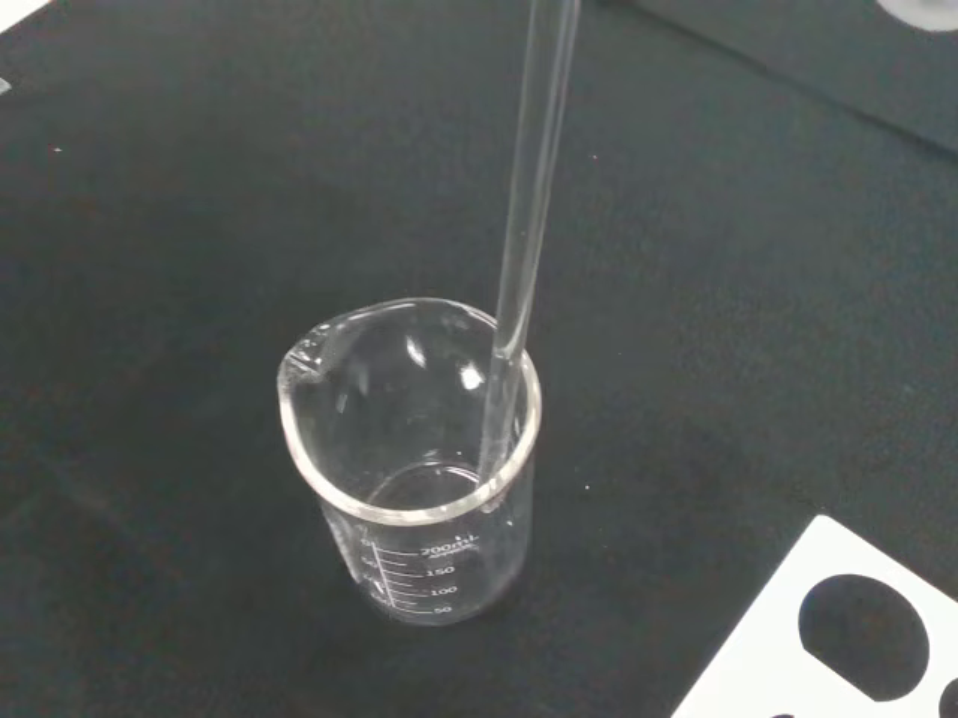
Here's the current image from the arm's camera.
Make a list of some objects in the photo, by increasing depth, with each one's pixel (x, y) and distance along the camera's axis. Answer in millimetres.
white plate with holes: [764, 669]; 213 mm
clear glass beaker: [382, 404]; 281 mm

